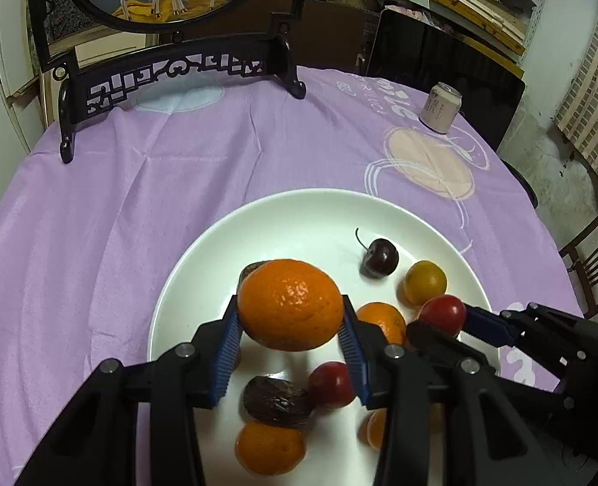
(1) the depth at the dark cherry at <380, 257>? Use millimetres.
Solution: Around 194 millimetres.
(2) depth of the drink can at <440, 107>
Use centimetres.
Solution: Around 38.1 centimetres.
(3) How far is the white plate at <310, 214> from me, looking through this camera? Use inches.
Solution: Around 8.3 inches.
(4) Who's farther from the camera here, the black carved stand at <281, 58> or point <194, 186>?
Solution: The black carved stand at <281, 58>.
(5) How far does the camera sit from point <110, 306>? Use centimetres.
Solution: Around 15.6 centimetres.
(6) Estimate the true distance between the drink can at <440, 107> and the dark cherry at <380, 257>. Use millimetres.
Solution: Around 372 millimetres.
